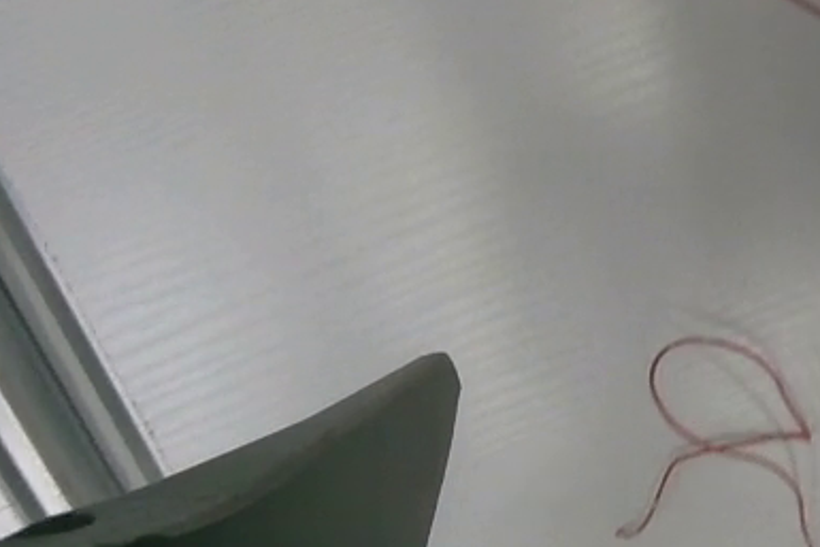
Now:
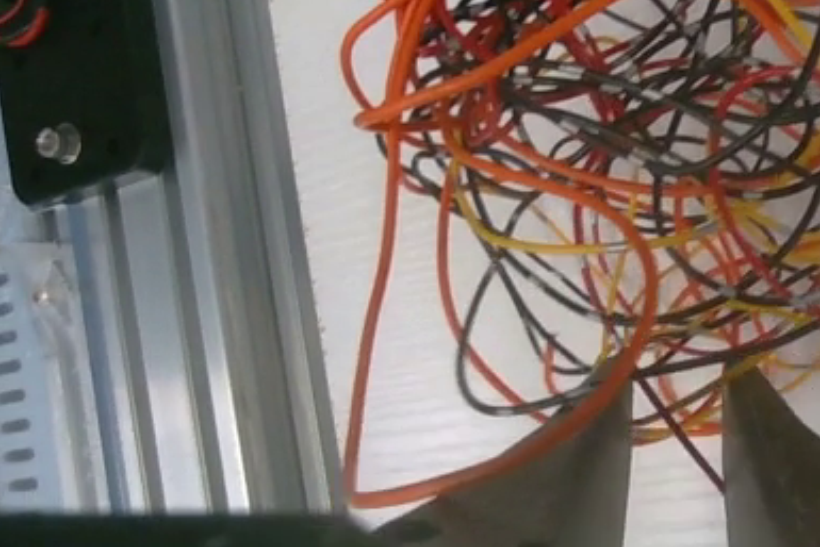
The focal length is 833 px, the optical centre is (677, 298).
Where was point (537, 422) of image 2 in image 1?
moved
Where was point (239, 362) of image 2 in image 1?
out of view
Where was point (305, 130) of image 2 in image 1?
out of view
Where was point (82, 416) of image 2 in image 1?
out of view
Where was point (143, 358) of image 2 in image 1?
out of view
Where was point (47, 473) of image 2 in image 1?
out of view
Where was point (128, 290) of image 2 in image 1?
out of view
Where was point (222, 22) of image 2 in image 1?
out of view
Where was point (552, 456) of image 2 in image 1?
on the gripper
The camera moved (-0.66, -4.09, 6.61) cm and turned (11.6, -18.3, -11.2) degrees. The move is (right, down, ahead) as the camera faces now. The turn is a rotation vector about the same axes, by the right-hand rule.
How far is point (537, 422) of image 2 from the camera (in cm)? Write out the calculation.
In image 1: it moved, so can't triangulate
Depth ≈ 11.3 cm
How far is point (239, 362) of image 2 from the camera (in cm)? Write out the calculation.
In image 1: out of view, so can't triangulate
Depth ≈ 26.7 cm
